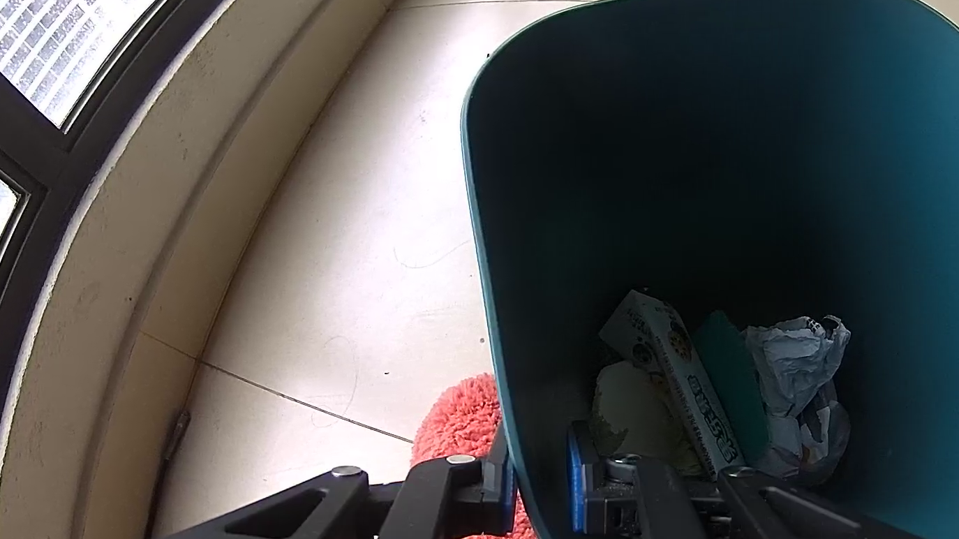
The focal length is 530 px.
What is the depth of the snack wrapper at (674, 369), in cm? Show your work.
Physical span ≈ 13.6 cm
Edges: (620, 302), (742, 454)
Apparent span = √((742 − 620)² + (454 − 302)²) = 195 px
Depth = focal length × physical span ÷ apparent span = 530 × 13.6 ÷ 195 = 37.0 cm
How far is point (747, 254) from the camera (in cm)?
33.7
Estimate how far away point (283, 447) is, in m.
0.445
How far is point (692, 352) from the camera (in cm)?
36.1
